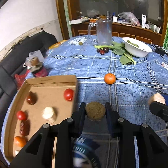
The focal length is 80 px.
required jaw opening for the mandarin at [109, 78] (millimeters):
32
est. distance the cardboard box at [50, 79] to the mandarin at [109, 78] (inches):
7
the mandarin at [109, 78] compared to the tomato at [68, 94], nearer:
tomato
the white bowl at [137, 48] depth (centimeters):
26
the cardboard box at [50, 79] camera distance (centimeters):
21
